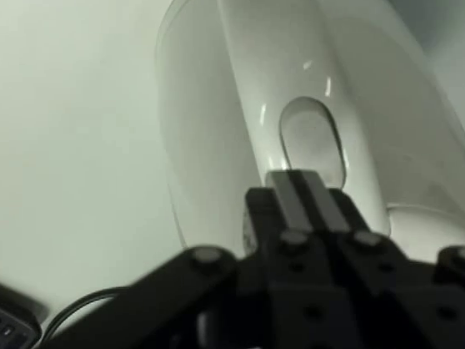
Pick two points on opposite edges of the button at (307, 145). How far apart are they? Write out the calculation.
Actual span ≈ 1.7 cm
Opposite edges: (283, 150), (339, 139)
Span in the image = √((339 - 283)² + (150 - 139)²) = 57 px
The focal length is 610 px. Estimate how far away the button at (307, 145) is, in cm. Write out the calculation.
Depth = focal length · actual span / span in the image = 610 · 1.7 / 57 = 18.2 cm
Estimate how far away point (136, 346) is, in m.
0.096
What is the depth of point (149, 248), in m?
0.519
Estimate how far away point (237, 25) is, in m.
0.212
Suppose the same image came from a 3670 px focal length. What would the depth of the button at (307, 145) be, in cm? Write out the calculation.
Depth = focal length · actual span / span in the image = 3670 · 1.7 / 57 = 109.5 cm
